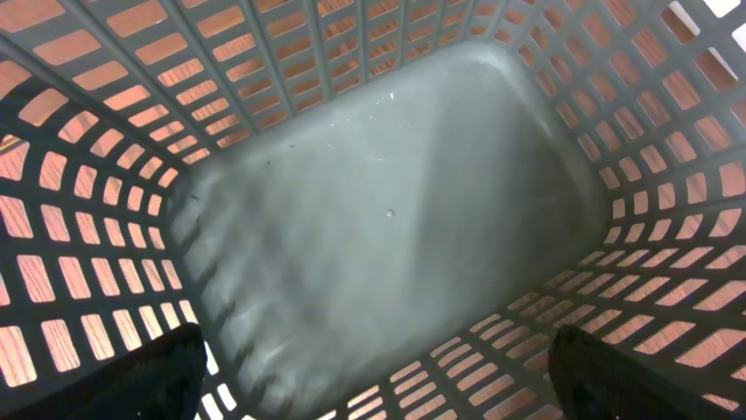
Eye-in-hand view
Measured at the fingertips, my distance to the grey basket located at (385, 210) is 213 millimeters.
